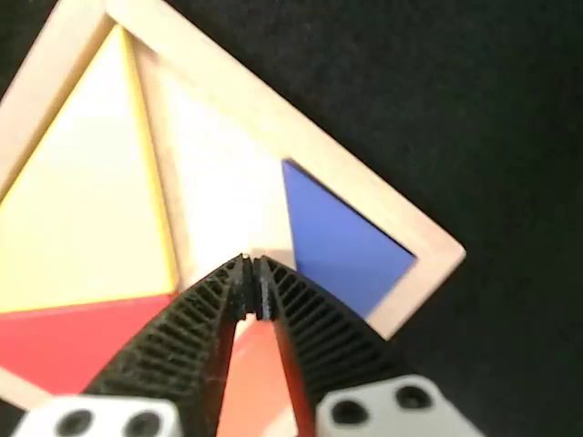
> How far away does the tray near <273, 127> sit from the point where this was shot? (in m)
0.113 m
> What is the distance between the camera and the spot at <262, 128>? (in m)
0.113 m
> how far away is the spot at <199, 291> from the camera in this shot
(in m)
0.110 m
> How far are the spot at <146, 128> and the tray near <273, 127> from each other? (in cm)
3.5 cm
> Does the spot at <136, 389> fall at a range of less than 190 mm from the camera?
yes
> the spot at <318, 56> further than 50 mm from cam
yes
